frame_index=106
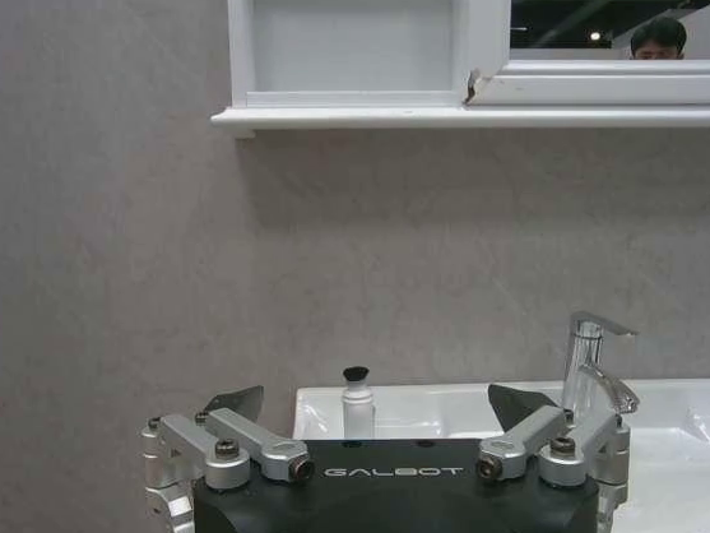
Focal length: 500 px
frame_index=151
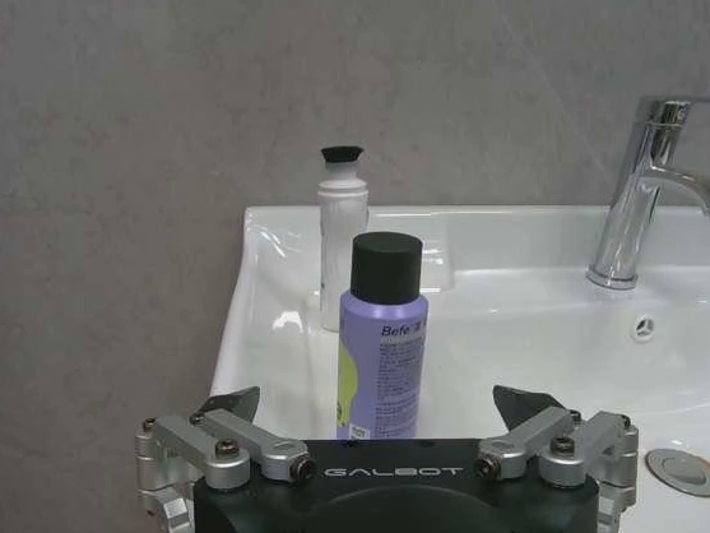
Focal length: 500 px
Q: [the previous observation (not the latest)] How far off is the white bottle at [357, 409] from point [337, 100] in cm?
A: Roughly 36.8 centimetres.
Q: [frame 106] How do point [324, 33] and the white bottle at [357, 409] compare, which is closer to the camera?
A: The white bottle at [357, 409].
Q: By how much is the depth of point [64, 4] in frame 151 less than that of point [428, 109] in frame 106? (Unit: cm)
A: 14.1 centimetres.
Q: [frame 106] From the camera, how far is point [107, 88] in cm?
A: Roughly 68.3 centimetres.
